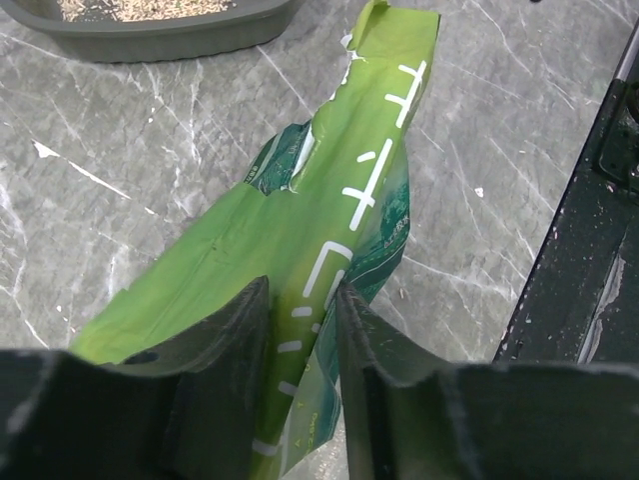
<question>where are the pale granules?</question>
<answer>In the grey container</answer>
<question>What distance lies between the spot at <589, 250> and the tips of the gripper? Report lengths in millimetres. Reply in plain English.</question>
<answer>Approximately 329 millimeters.</answer>
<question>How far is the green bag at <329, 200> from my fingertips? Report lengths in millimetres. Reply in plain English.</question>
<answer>It measures 35 millimeters.</answer>
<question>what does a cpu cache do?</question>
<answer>It keeps frequently used data close to the processor so it can be read faster than from main memory.</answer>
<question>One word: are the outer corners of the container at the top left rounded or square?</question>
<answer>Rounded</answer>
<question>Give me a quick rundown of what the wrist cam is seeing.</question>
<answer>A black gripper is at the bottom of the frame, over a crumpled green plastic wrapper with white markings. The surface is grey with a marble-like pattern and has small bits of debris on it. Part of a grey container with pale granules is at the top left, and a scuffed black object is along the right edge.</answer>
